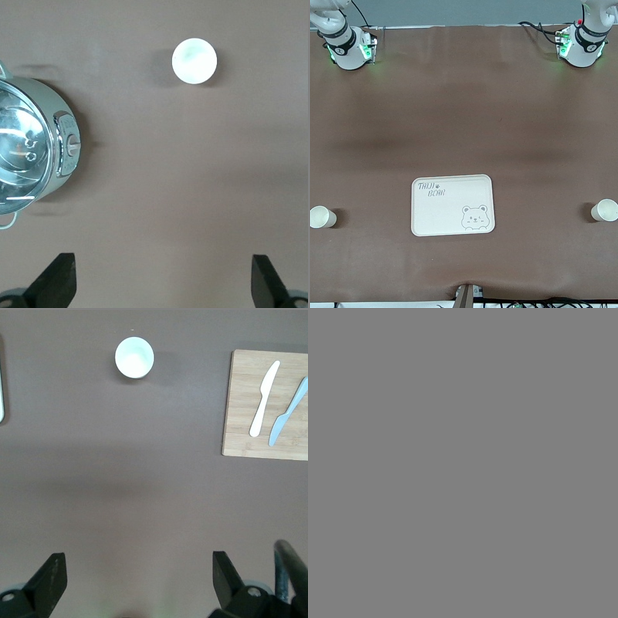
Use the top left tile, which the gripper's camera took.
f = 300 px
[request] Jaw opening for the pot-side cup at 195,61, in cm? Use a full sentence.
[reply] A grasp on the pot-side cup at 195,61 requires a jaw opening of about 7.9 cm.
